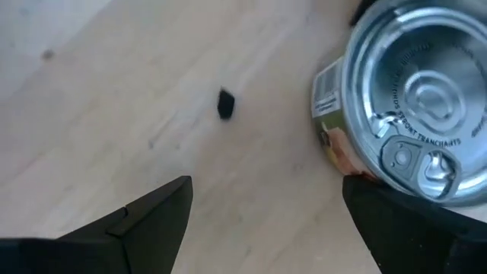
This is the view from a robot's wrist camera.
1. To line the hand up with the can located at (x=415, y=90), how far left or right, and how far up or down, in inches? Tell me briefly.
Translate 2.0 in right and 1.7 in up.
2. How far from the camera would you say the can located at (x=415, y=90) is, in inches? Tell me briefly.
Somewhere near 3.4 in.
